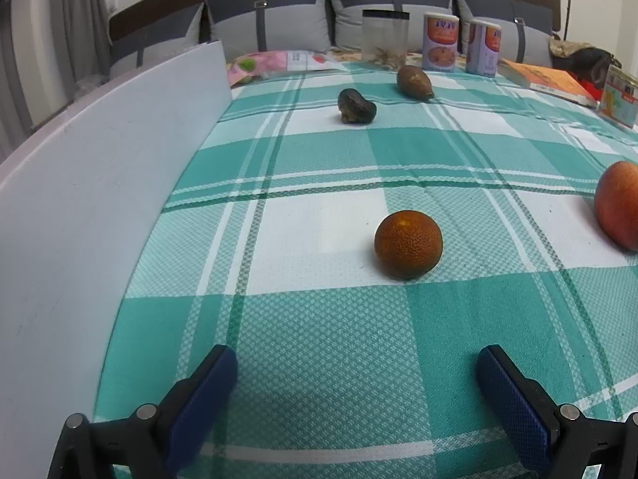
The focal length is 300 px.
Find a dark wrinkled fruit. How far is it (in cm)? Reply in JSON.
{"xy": [356, 108], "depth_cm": 24.1}
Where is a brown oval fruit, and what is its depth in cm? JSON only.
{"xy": [409, 240], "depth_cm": 12.5}
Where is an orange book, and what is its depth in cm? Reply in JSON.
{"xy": [547, 80], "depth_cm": 42.8}
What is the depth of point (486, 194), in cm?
18.2
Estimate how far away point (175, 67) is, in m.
0.180
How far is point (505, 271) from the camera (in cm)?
13.9
